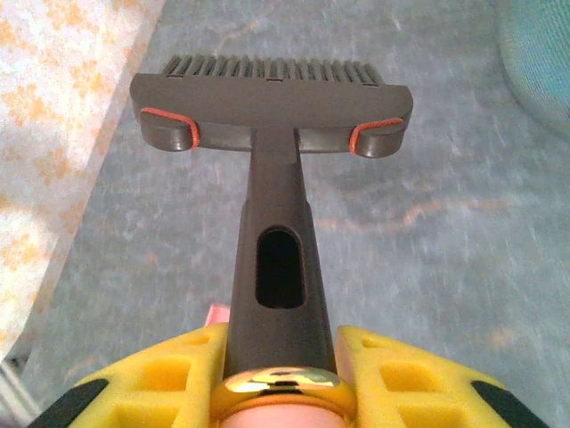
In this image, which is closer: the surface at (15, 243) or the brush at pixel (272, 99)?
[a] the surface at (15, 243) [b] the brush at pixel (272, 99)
[b] the brush at pixel (272, 99)

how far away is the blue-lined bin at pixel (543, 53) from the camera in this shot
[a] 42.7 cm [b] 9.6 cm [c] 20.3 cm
[c] 20.3 cm

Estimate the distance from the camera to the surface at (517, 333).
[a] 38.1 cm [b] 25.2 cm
[b] 25.2 cm

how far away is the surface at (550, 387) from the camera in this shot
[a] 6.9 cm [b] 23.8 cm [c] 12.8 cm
[b] 23.8 cm

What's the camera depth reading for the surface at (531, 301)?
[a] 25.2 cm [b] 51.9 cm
[a] 25.2 cm

